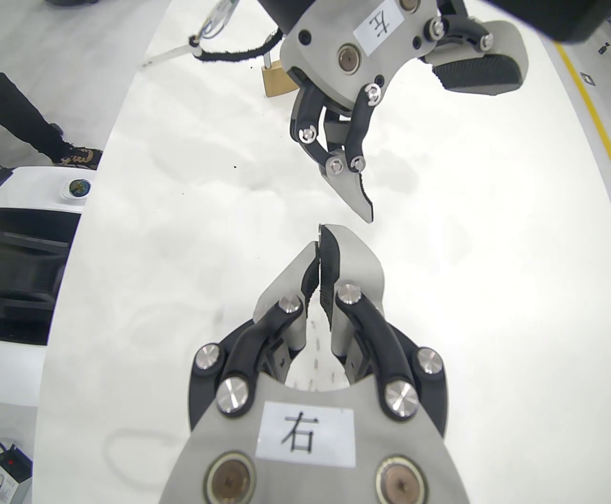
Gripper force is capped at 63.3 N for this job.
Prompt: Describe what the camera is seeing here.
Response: Two grey and black robot grippers with Chinese character labels are over a white tabletop, with a brass padlock near the upper one and someone's leg and shoe off to the left.

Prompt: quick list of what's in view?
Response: two grippers, padlock, white table, cable, person's leg and shoe

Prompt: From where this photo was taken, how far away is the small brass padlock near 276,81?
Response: About 23.8cm.

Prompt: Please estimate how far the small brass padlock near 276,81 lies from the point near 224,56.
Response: About 9.6cm.

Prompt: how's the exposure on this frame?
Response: Bright, tabletop nearly washed out

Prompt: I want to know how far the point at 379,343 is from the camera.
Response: About 7.1cm.

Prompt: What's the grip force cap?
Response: 63.3 N

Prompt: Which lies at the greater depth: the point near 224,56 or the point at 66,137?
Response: The point at 66,137.

